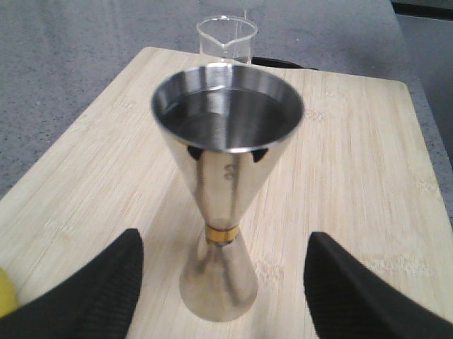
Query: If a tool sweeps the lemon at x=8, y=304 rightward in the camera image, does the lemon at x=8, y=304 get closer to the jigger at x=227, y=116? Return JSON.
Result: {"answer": "yes"}
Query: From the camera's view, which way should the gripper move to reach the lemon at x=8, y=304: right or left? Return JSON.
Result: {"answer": "left"}
